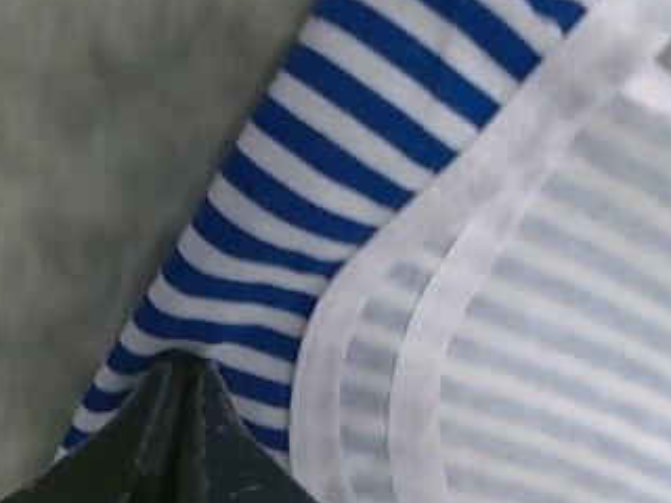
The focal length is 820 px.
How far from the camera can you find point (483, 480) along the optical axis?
7.68 inches

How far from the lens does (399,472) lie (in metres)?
0.183

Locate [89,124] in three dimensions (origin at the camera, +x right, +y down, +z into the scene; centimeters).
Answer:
(-4.0, -2.1, 13.0)

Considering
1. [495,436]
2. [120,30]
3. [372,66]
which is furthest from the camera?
[495,436]

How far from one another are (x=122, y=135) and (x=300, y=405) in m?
0.067

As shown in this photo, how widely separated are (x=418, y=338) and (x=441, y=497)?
4.3 cm

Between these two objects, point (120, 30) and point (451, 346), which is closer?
point (120, 30)

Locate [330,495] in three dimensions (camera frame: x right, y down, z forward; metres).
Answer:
(-0.001, 0.053, 0.177)

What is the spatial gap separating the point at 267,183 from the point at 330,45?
0.085 ft

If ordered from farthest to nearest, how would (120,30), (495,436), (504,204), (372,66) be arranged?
(495,436) → (504,204) → (372,66) → (120,30)

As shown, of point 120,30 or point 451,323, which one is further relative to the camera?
point 451,323

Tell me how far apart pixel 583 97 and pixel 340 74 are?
2.10 inches

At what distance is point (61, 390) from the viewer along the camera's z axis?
142 mm

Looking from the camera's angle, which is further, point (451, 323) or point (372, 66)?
point (451, 323)

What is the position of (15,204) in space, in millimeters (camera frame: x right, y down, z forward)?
(-52, -8, 128)

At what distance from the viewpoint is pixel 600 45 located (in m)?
0.167

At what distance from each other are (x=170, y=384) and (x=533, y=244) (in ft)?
0.287

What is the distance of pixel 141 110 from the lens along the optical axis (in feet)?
0.436

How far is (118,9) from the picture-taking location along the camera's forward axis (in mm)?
126

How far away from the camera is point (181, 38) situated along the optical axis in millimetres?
132

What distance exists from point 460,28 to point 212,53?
0.152 ft

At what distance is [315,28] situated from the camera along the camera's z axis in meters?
0.141

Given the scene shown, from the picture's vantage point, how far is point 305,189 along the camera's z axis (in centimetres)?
15.1
